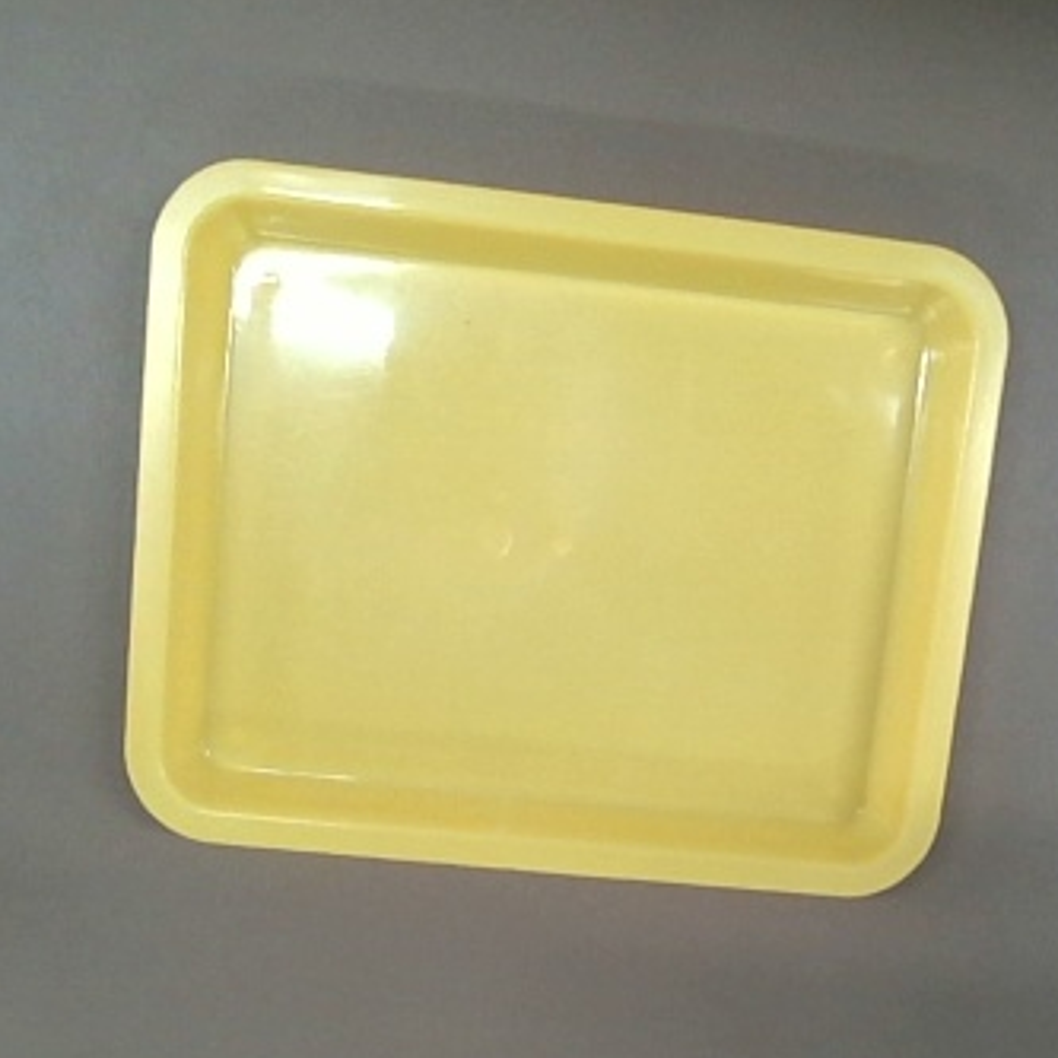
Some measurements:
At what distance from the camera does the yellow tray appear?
0.512 m
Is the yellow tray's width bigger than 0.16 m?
Yes
